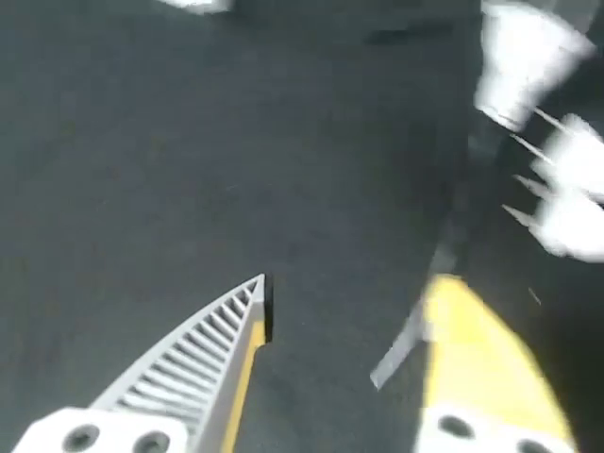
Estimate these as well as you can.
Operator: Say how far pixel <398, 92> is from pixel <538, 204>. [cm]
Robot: Roughly 8 cm
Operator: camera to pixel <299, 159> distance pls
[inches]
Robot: Roughly 8 in
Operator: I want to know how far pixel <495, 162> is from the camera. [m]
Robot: Roughly 0.18 m
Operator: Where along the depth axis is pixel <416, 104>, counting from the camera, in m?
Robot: Roughly 0.19 m
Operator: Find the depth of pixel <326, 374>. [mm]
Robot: Roughly 204 mm
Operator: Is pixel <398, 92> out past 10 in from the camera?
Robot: No
